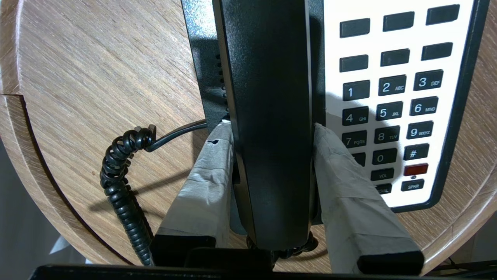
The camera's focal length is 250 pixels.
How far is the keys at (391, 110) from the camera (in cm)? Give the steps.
Physical span ≈ 1.4 cm
Opposite edges: (376, 113), (402, 109)
Apparent span = √((402 - 376)² + (113 - 109)²) = 26 px
Distance from the camera = focal length · physical span / apparent span = 250 · 1.4 / 26 = 13.5 cm
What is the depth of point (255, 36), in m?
0.108
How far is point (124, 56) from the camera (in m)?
0.177
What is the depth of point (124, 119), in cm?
19.2
